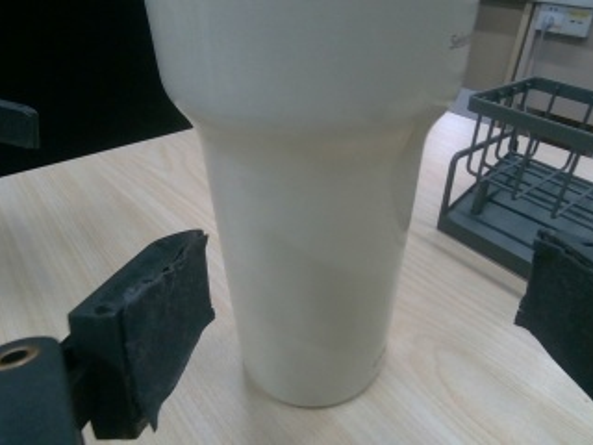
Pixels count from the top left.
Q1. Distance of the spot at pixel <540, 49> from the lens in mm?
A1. 1379 millimeters

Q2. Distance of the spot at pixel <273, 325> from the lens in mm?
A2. 163 millimeters

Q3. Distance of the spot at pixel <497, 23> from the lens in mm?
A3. 1430 millimeters

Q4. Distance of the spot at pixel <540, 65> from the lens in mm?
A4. 1404 millimeters

